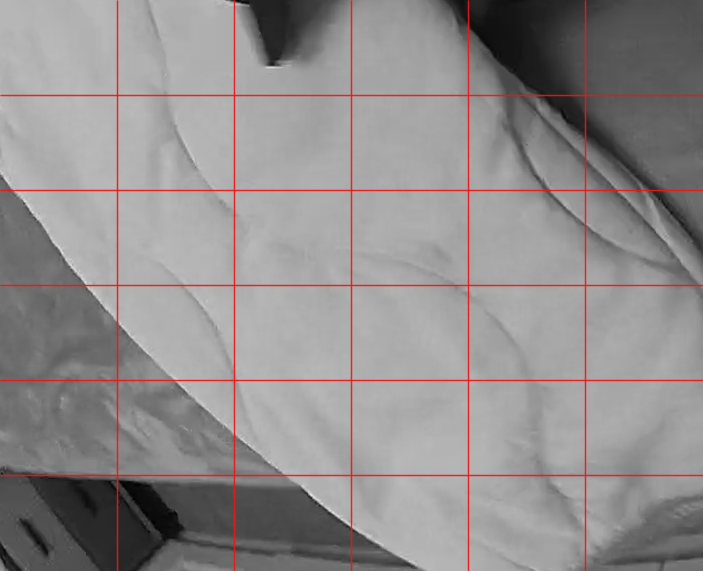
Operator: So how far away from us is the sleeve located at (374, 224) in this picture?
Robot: The camera is 143 mm from the sleeve located at (374, 224).
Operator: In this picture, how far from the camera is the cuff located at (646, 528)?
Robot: It's 152 mm away.
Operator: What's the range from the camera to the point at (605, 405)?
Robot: I'd say 137 mm.
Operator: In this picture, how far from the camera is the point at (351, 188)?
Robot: It's about 141 mm away.
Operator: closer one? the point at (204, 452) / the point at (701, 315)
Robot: I'd say the point at (701, 315).
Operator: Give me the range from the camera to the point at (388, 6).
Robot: Around 114 mm.
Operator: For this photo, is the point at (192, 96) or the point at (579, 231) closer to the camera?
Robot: The point at (579, 231) sits closer.
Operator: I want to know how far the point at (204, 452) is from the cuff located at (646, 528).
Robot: Looks like 199 mm.
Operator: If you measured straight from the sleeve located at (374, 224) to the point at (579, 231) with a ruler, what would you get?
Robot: Just about 46 mm.
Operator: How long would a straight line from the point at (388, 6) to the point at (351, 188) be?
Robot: I'd say 42 mm.
